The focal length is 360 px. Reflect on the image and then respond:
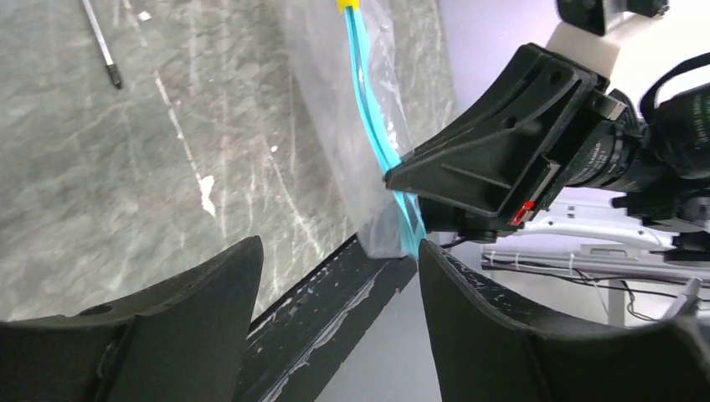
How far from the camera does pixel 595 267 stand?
0.73m

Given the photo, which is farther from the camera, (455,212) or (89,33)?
(455,212)

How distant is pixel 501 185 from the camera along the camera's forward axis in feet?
0.77

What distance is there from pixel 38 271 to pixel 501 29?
2.413 feet

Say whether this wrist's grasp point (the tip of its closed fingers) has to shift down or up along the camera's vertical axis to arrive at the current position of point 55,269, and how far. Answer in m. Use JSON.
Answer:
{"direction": "down", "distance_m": 0.021}

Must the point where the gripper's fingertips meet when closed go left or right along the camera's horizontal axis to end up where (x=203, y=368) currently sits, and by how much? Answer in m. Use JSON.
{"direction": "left", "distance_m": 0.032}

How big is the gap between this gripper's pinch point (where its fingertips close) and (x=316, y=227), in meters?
0.25

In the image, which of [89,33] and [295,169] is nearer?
[89,33]

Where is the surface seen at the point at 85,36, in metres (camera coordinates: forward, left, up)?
(0.223, 0.168, 0.104)

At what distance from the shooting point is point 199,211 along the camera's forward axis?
284mm

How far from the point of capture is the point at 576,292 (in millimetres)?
802

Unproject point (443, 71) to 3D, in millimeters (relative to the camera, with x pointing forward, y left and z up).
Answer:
(688, -170, 251)

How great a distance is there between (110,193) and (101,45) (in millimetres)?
95

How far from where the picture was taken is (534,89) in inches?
8.15

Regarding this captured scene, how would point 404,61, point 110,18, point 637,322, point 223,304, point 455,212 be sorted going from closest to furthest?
point 223,304 → point 110,18 → point 455,212 → point 404,61 → point 637,322

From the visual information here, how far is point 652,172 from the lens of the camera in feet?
0.83

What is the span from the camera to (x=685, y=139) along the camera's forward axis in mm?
215

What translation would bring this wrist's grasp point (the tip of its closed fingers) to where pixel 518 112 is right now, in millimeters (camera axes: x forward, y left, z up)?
(59, -102, 70)

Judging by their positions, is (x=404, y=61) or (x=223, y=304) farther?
(x=404, y=61)

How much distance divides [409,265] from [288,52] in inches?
13.75

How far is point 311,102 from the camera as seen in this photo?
1.272 feet

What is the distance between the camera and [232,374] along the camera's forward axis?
11.4 cm

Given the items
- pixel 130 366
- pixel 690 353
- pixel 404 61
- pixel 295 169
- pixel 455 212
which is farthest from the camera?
pixel 404 61

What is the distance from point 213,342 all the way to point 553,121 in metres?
0.21

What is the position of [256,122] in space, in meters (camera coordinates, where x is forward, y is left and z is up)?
(0.331, 0.089, 0.074)

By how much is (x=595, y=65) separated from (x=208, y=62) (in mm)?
273

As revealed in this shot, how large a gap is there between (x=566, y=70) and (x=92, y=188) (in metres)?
0.29
